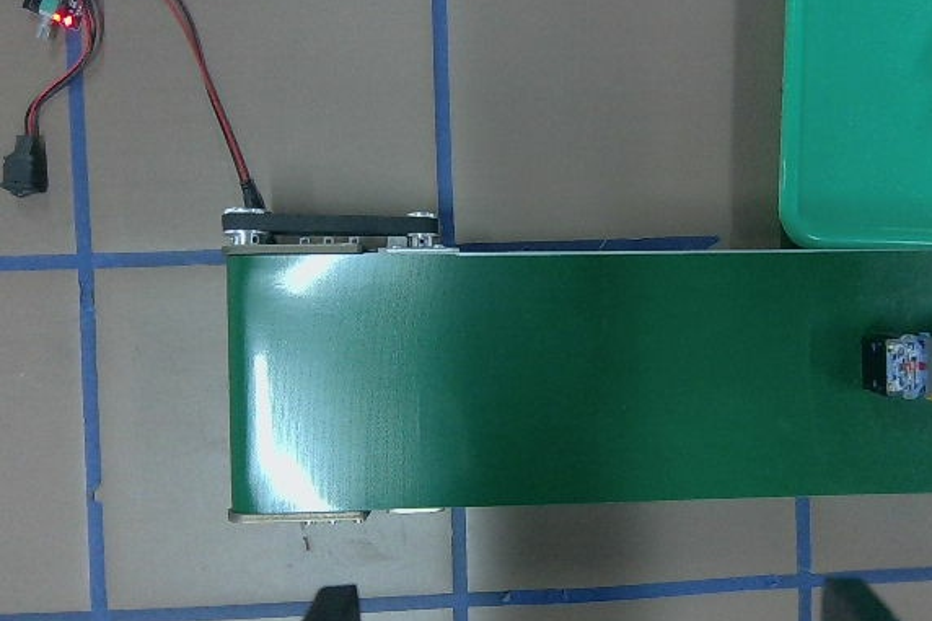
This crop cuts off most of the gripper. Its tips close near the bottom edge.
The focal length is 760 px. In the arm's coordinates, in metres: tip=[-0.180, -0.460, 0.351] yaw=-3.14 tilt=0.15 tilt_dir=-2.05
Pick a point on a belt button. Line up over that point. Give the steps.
Belt button: at (927, 365)
Where the gripper would land: (518, 435)
Offset right in the picture: about 0.236 m
Offset up in the picture: about 0.037 m
Picture right, in the arm's axes = (cos(yaw), sin(yaw)) = (cos(-3.14), sin(-3.14)) = (-1.000, -0.002)
Picture up, in the arm's axes = (-sin(yaw), cos(yaw)) = (0.002, -1.000)
Move = offset right * picture right + offset up * picture up = 0.236 * (-1.000, -0.002) + 0.037 * (0.002, -1.000) = (-0.236, -0.037) m
Goal = tip + move = (-0.180, -0.460) + (-0.236, -0.037) = (-0.416, -0.497) m
Distance to move = sqrt((-0.236)^2 + (-0.037)^2) = 0.239 m
Lined up to begin with (within 0.02 m)? 0.239 >= 0.02, so no
